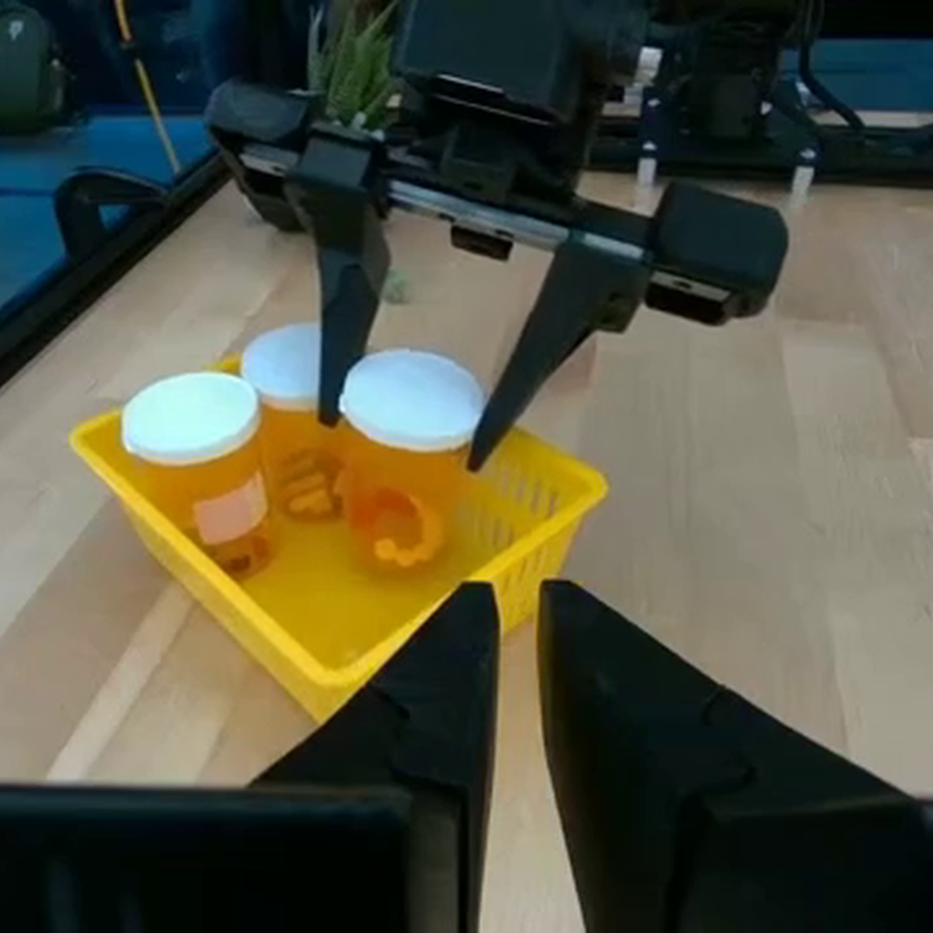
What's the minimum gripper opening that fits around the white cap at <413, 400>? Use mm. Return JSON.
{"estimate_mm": 45}
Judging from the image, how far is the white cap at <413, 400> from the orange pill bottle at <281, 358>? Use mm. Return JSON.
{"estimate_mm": 61}
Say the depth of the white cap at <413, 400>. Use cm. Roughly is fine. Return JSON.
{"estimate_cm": 27}
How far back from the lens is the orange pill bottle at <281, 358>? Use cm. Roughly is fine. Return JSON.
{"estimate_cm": 30}
